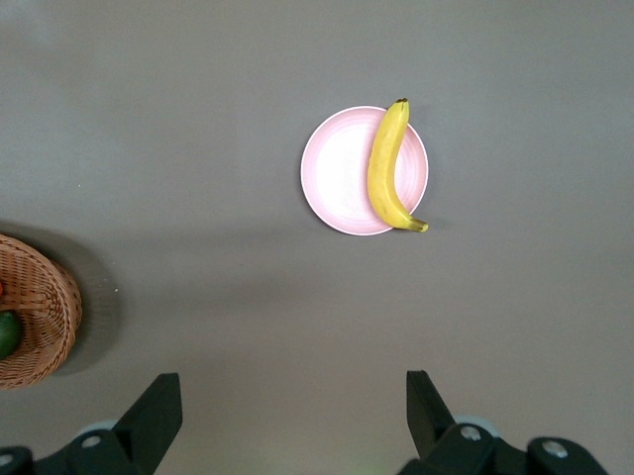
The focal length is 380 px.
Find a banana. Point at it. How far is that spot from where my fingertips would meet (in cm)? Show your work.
Where the fingertips would meet: pixel (294, 378), depth ≈ 16.4 cm
Banana: pixel (388, 207), depth ≈ 57.5 cm
Ahead = object depth - fingertip depth = 57.5 - 16.4 = 41.1 cm
Right of the fingertips ≈ 11.5 cm
Down from the fingertips ≈ -10.7 cm
Distance = √(ahead² + right² + down²) = √(41.1² + 11.5² + (-10.7)²) = 44.0 cm
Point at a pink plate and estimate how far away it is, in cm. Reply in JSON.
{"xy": [335, 158], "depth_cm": 60.1}
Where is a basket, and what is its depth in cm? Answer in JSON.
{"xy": [41, 291], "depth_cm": 61.7}
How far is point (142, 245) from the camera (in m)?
0.625
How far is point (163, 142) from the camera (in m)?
0.600
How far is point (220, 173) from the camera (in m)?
0.609
